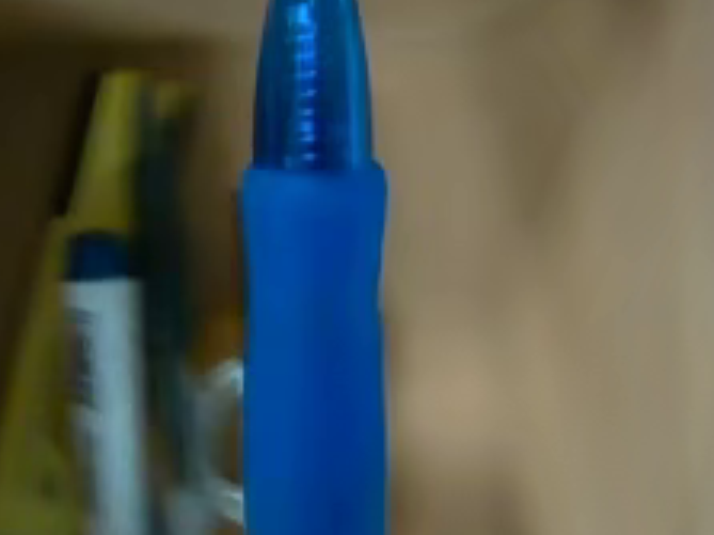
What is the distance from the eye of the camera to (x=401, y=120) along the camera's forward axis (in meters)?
0.254

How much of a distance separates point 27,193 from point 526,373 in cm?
13.0

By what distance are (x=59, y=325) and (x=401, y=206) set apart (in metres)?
0.086

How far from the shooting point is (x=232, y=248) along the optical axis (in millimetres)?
245

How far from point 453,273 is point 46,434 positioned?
0.341 feet

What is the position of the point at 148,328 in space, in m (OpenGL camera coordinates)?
(-0.046, -0.014, -0.229)

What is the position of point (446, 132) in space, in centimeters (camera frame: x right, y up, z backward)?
(2.2, 3.3, -25.7)

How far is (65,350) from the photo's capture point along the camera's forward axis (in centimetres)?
22.6

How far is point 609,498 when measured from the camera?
0.272 m

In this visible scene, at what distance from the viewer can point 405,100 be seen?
0.254m

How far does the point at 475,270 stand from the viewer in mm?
261

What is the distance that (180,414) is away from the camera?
23.5 centimetres

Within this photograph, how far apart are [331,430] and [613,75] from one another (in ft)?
0.656

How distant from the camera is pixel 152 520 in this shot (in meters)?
0.226

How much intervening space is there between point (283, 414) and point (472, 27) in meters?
0.186

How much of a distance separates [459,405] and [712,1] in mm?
122

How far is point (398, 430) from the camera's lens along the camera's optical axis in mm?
258

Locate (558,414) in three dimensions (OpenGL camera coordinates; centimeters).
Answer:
(5.1, -3.8, -26.8)
